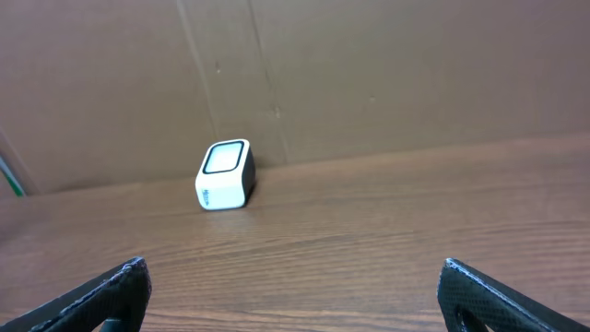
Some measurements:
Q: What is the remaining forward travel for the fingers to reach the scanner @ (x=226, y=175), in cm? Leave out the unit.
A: 39.8
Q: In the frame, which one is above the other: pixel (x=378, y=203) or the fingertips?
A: pixel (x=378, y=203)
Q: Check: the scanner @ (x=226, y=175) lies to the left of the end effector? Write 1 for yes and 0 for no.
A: 1
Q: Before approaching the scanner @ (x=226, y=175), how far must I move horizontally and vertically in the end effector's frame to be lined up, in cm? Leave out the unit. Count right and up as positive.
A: (-11.8, -16.5)
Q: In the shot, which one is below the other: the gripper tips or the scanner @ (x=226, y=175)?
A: the gripper tips
